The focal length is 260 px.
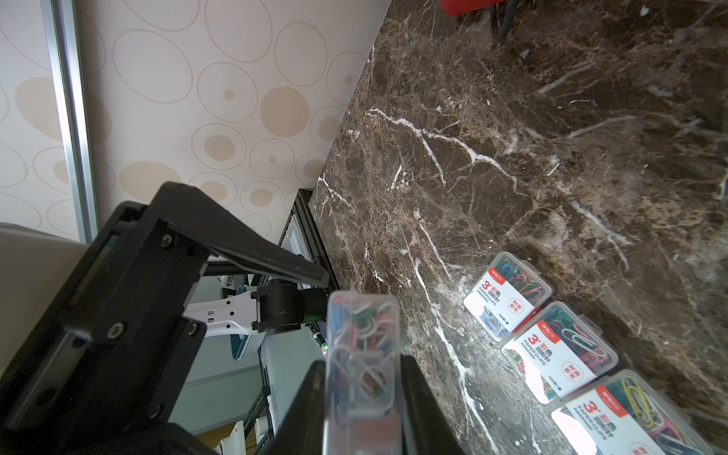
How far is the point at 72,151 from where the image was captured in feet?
1.401

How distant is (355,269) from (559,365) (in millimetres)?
322

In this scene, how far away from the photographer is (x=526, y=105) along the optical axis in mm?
255

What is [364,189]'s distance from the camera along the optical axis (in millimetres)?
466

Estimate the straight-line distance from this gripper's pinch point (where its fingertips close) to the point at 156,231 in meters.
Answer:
0.110

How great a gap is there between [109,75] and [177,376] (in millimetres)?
500

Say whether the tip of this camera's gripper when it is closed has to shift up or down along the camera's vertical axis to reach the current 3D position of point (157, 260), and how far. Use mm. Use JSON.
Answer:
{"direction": "up", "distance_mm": 35}

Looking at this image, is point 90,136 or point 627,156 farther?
point 90,136

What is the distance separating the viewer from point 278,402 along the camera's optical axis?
2.417 feet

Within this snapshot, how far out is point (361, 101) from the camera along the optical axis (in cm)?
49.2

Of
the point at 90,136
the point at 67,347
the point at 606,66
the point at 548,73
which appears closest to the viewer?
the point at 67,347

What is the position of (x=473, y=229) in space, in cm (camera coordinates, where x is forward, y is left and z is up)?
(29.3, -12.7, -0.4)

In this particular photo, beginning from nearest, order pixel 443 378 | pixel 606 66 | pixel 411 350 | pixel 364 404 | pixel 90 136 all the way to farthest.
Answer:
pixel 364 404
pixel 606 66
pixel 443 378
pixel 411 350
pixel 90 136

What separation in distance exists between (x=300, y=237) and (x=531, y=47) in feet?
1.852

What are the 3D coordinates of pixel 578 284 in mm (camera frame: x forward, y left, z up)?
(215, -182, -46)

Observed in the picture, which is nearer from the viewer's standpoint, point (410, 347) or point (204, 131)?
point (410, 347)

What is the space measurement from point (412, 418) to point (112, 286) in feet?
0.411

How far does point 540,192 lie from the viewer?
0.241m

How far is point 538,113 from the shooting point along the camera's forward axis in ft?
0.809

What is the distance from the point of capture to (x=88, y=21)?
36.0 centimetres

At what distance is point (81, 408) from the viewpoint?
0.105 m

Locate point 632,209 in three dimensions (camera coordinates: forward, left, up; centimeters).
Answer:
(19.2, -20.4, 1.2)

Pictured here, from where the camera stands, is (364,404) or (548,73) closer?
(364,404)

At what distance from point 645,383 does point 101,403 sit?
0.312 meters

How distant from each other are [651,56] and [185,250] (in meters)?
0.342

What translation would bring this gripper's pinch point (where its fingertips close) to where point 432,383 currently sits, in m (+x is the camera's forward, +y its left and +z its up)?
(0.228, -0.088, -0.137)

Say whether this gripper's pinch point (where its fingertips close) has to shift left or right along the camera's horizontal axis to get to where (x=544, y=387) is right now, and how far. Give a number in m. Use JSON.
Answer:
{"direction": "right", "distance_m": 0.149}
